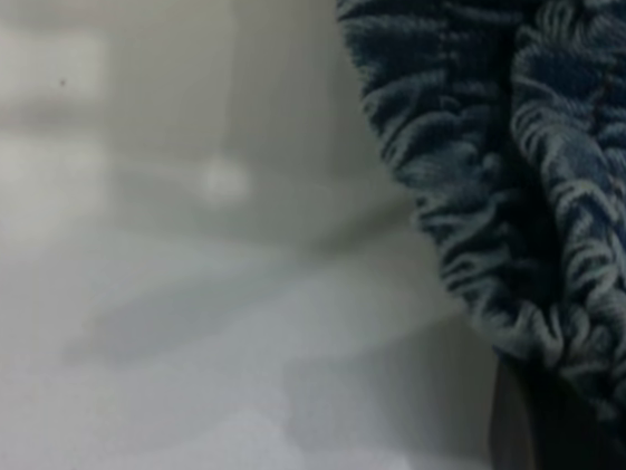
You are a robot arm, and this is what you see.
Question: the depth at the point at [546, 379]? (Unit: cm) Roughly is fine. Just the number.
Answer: 11

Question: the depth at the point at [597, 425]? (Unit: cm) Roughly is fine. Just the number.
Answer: 10

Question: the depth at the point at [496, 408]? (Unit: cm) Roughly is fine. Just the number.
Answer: 13

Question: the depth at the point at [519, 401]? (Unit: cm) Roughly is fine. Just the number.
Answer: 11

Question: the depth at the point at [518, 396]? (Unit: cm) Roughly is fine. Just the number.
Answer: 11

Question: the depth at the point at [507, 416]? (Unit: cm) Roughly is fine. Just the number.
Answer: 12

